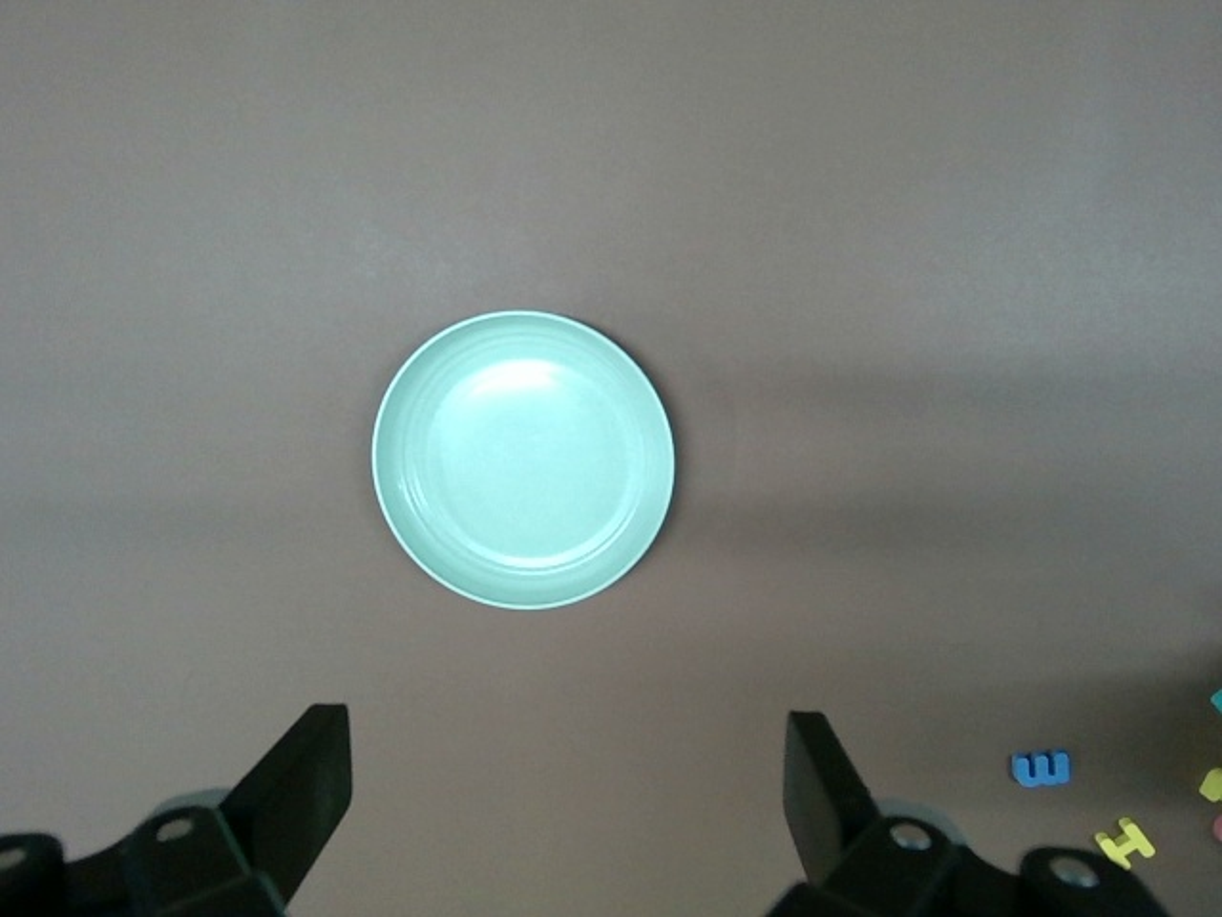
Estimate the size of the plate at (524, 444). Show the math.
Physical size ≈ 19.9 cm
Edge pixels: (373, 460), (673, 460)
Size in pixels = 673 - 373 = 300 px
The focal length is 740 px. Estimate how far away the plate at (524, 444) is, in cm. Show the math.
Distance from the camera = focal length × physical size / size in pixels = 740 × 19.9 / 300 = 49.1 cm
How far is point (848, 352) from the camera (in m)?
0.49
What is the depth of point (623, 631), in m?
0.53
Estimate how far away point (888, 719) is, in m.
0.54
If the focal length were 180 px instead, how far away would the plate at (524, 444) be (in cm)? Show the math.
Distance from the camera = focal length × physical size / size in pixels = 180 × 19.9 / 300 = 11.9 cm
